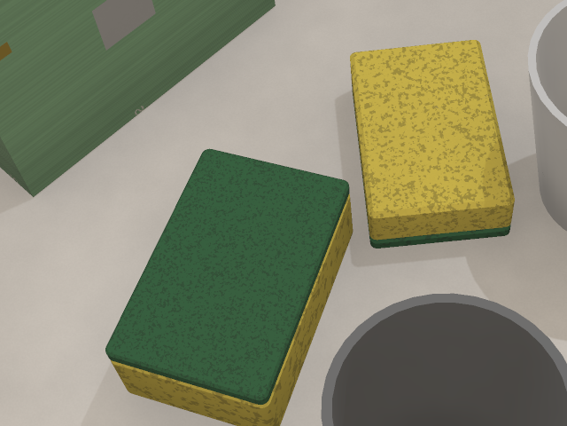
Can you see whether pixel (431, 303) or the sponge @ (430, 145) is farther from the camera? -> sponge @ (430, 145)
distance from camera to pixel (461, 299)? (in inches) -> 11.3
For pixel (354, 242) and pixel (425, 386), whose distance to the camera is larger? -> pixel (354, 242)
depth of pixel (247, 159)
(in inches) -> 16.3
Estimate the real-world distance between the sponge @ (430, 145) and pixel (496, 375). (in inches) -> 5.3
